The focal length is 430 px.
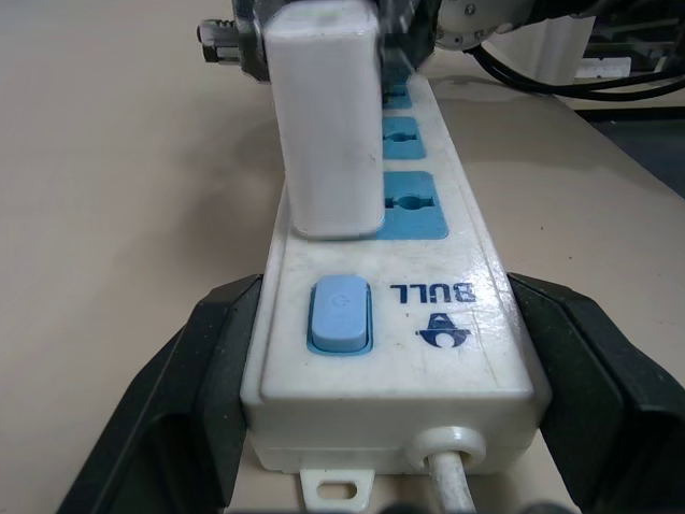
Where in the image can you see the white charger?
(324, 128)

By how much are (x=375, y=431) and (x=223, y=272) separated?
0.08m

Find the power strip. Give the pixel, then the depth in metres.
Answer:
[393,320], 0.087 metres

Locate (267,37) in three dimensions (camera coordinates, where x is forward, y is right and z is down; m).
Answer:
(0.075, -0.013, -0.039)

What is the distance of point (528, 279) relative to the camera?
9.7 cm

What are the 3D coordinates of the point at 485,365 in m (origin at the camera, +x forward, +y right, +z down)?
(0.078, 0.026, 0.020)

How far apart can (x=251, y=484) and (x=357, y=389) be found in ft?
0.13

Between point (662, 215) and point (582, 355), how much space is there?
136 mm

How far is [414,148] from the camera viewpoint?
5.52 inches

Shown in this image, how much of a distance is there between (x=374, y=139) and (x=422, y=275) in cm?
3.2

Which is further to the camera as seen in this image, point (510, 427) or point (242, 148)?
point (242, 148)

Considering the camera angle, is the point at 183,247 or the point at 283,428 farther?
the point at 183,247

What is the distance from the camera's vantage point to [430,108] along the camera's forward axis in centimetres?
16.7

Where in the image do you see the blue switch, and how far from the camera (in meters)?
(338,314), 0.084 meters

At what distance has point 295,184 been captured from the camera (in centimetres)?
9.4

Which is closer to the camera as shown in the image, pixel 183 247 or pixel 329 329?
pixel 329 329

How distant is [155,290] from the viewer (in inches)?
5.15

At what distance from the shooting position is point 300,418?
3.05 inches

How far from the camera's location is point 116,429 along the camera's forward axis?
61mm

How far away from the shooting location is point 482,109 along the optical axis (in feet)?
0.80
